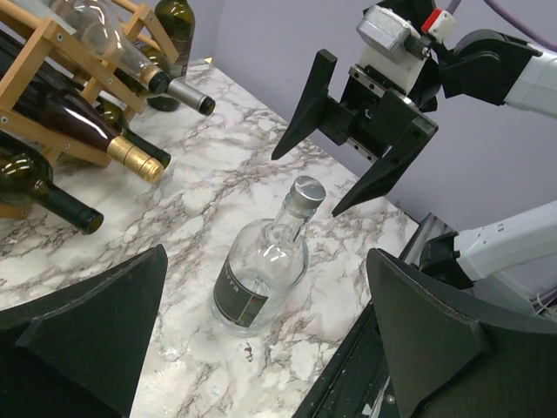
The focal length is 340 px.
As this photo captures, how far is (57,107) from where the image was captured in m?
0.40

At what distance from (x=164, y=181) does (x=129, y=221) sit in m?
0.11

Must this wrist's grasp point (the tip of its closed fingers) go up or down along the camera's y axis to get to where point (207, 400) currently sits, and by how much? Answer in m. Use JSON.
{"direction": "down", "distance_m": 0.197}

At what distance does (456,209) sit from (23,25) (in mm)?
827

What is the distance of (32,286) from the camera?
0.40 metres

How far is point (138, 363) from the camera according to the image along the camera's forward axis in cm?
12.1

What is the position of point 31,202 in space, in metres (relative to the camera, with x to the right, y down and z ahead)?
(-0.292, -0.013, 0.394)

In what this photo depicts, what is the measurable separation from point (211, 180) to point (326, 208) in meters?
0.24

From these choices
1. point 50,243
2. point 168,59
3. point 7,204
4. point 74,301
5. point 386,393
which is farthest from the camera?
point 168,59

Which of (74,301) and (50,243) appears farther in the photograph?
(50,243)

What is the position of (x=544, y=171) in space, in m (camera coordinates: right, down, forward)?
(0.512, -0.082, 0.656)

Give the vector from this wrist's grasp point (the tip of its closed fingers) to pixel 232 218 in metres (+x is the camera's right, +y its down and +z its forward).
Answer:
(-0.078, -0.010, 0.446)

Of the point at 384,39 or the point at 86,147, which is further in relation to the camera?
the point at 86,147

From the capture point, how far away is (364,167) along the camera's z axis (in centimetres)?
85.2

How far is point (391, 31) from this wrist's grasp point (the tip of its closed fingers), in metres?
0.23

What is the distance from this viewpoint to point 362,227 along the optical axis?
710 millimetres

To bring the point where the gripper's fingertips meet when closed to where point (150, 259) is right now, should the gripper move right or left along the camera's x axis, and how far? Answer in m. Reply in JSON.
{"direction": "left", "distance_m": 0.044}

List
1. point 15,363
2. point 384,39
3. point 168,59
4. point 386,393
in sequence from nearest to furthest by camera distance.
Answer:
point 15,363 → point 384,39 → point 386,393 → point 168,59

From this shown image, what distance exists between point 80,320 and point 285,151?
32.1cm

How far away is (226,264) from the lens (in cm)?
39.7

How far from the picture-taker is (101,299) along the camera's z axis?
0.314 ft

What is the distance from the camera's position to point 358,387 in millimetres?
470

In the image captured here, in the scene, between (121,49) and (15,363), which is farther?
(121,49)

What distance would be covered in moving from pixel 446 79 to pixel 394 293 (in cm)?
32.4

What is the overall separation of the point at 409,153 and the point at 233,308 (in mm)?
261

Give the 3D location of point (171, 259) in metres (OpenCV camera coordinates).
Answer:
(-0.159, 0.068, 0.495)

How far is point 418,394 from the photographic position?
96mm
